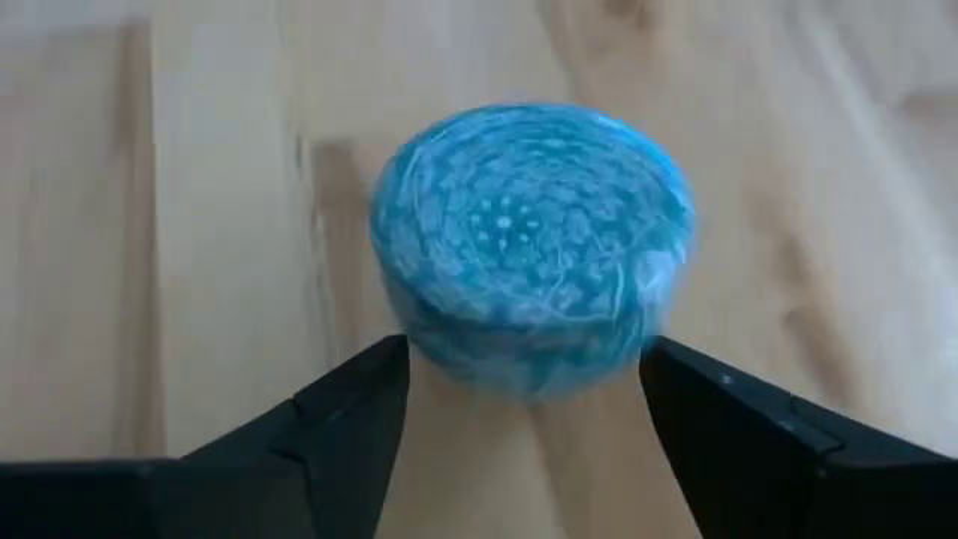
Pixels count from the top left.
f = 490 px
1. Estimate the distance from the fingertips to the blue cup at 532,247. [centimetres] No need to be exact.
3 centimetres
